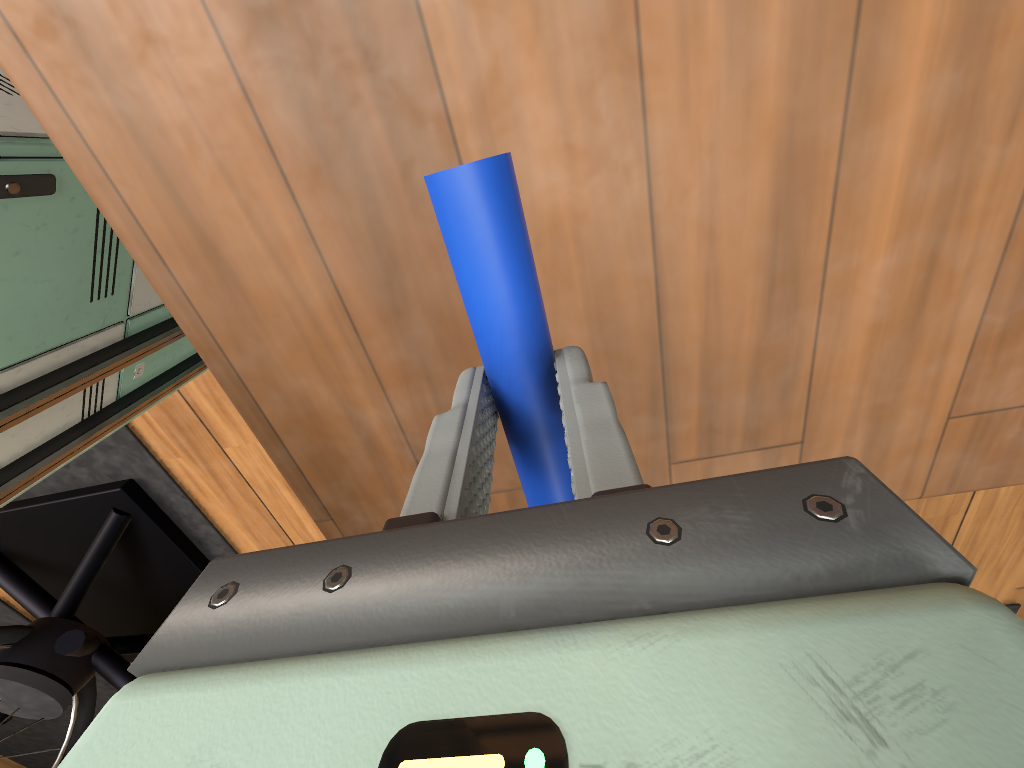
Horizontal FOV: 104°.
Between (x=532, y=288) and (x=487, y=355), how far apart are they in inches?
1.04

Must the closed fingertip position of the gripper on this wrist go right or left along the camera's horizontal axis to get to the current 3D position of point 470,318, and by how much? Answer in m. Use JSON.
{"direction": "left", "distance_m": 0.018}

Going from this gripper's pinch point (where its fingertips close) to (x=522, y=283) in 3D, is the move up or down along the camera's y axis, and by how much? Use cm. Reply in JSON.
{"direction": "up", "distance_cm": 2.9}

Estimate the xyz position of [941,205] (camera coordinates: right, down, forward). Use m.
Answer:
(0.291, -0.121, 0.271)

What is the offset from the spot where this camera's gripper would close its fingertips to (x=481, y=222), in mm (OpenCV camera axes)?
(-13, -43, -43)

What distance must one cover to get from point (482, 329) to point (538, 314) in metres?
0.019

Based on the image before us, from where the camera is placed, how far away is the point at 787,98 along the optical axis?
0.245m

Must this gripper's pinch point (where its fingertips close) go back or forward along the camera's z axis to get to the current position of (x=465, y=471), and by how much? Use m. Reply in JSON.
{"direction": "back", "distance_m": 0.053}

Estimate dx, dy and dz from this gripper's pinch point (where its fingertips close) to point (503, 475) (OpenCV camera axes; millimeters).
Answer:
(-14, 93, 248)

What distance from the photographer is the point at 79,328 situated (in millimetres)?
565

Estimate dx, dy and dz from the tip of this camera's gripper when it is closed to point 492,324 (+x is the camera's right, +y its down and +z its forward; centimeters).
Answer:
(-1.1, -1.7, -2.8)

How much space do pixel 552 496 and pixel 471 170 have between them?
118mm

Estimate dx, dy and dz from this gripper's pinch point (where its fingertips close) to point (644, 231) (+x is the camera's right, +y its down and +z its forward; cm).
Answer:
(8.9, -10.7, 13.2)

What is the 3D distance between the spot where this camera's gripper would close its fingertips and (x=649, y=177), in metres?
0.199

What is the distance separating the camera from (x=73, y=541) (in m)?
1.564

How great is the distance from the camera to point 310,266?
303 millimetres

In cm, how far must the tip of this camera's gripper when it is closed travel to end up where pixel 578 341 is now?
18.4

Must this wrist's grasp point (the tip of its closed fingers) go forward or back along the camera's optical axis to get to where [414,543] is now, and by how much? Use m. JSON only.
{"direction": "back", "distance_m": 0.087}

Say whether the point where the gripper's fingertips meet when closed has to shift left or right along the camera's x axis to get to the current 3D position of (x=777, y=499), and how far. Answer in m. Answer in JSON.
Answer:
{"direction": "right", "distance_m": 0.032}

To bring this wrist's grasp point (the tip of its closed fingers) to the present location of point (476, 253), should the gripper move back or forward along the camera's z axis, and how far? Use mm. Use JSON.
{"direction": "back", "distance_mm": 39}
